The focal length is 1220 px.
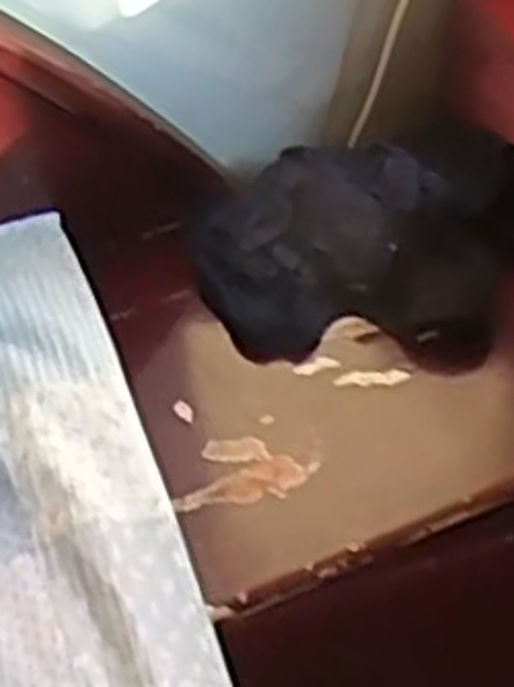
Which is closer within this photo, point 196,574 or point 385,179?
point 196,574

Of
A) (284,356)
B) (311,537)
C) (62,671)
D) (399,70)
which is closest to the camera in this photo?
(62,671)

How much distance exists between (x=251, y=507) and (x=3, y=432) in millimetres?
188

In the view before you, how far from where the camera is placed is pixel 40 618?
0.814 m

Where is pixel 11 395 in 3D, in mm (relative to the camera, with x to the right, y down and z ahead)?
(-182, 38, 907)

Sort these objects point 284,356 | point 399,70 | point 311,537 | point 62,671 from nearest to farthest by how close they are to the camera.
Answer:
point 62,671 → point 311,537 → point 284,356 → point 399,70

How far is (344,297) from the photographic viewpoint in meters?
0.978

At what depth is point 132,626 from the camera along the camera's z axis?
2.613 ft

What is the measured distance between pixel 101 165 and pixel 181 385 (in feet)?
0.658

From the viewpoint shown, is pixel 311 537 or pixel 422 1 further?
pixel 422 1

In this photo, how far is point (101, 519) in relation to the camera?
0.847m

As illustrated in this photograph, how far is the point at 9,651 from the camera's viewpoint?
0.804 meters

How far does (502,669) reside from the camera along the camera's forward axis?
121.4cm

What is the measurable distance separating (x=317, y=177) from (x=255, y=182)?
92 millimetres

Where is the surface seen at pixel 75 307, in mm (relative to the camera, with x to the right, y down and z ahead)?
(-145, -29, 966)

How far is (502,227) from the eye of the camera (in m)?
0.975

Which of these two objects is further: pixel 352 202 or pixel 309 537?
pixel 352 202

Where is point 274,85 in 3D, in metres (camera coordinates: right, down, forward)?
(0.016, -0.228, 1.060)

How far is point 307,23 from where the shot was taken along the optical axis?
3.370 feet

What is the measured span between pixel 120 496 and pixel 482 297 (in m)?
0.328

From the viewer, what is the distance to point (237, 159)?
1090 mm

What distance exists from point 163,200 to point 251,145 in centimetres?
10.1

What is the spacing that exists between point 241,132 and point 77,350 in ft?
0.894
